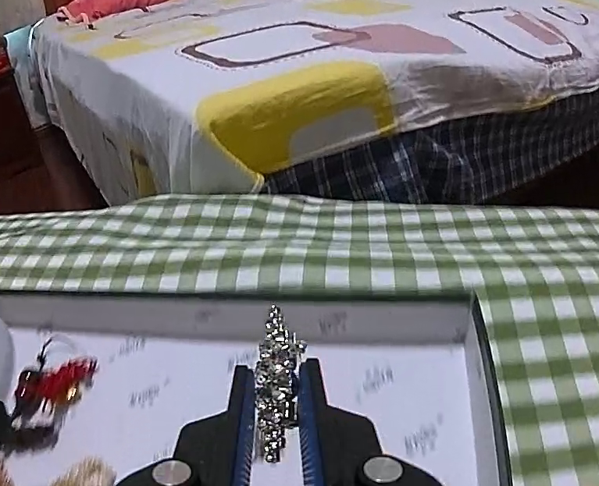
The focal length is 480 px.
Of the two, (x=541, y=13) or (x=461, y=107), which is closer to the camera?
(x=461, y=107)

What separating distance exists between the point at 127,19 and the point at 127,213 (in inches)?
49.56

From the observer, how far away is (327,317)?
0.849ft

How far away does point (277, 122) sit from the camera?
1.497 ft

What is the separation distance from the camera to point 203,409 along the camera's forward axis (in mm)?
237

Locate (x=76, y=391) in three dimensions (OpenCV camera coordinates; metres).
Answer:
(-0.130, 0.087, 0.250)

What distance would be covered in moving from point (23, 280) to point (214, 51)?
42.3 centimetres

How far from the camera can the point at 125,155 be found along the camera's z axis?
67.6 centimetres

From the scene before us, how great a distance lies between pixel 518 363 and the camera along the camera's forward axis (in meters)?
0.239

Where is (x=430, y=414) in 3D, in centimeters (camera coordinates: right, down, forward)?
(6.6, 8.4, 22.0)

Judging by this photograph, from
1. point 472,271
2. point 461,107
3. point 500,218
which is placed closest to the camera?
point 472,271

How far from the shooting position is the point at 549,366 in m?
0.235

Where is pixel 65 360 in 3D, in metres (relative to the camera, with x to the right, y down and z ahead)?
(-0.148, 0.075, 0.273)

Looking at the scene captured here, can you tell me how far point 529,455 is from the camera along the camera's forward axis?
0.633ft

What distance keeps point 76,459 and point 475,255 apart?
28.3cm

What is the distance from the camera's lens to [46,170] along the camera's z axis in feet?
6.078

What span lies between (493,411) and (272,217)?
0.263m

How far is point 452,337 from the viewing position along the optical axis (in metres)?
0.253

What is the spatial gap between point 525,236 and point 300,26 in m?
0.538

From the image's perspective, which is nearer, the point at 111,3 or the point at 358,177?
the point at 358,177

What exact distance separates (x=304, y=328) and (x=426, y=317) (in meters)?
0.067

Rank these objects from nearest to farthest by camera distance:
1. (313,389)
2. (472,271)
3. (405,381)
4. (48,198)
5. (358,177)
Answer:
(313,389) < (405,381) < (472,271) < (358,177) < (48,198)

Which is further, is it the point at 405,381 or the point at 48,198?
the point at 48,198
